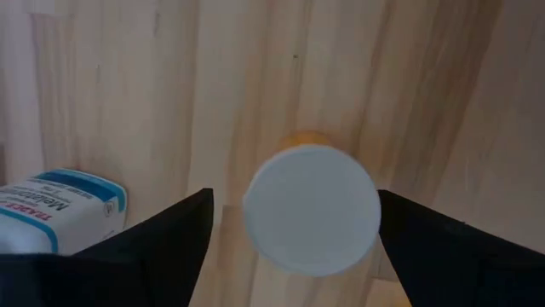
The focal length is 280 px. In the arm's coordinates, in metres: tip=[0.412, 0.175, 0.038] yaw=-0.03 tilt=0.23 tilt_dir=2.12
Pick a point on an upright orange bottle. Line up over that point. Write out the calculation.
Upright orange bottle: pixel (312, 207)
Spot straight below the gripper: (299, 204)
Offset right in the picture ~ 0.005 m
Offset up in the picture ~ 0.006 m
Picture right, in the arm's axes = (cos(yaw), sin(yaw)) = (cos(-0.03), sin(-0.03)) = (1.000, -0.030)
Picture up, in the arm's axes = (-sin(yaw), cos(yaw)) = (0.030, 1.000)
Move = offset right * picture right + offset up * picture up = 0.005 * (1.000, -0.030) + 0.006 * (0.030, 1.000) = (0.005, 0.006) m
Target = tip + move = (0.412, 0.175) + (0.005, 0.006) = (0.417, 0.181) m
Distance to move = sqrt(0.005**2 + 0.006**2) = 0.008 m
Already lined up (within 0.02 m)? 0.008 < 0.02, so yes
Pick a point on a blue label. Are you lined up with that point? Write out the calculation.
Blue label: pixel (60, 209)
Spot straight below the gripper: (299, 204)
Offset right in the picture ~ -0.112 m
Offset up in the picture ~ -0.008 m
Picture right, in the arm's axes = (cos(yaw), sin(yaw)) = (cos(-0.03), sin(-0.03)) = (1.000, -0.030)
Picture up, in the arm's axes = (-sin(yaw), cos(yaw)) = (0.030, 1.000)
Move = offset right * picture right + offset up * picture up = -0.112 * (1.000, -0.030) + (-0.008) * (0.030, 1.000) = (-0.112, -0.005) m
Target = tip + move = (0.412, 0.175) + (-0.112, -0.005) = (0.300, 0.170) m
Distance to move = sqrt((-0.112)**2 + (-0.005)**2) = 0.112 m
Lined up (within 0.02 m)? 0.112 >= 0.02, so no
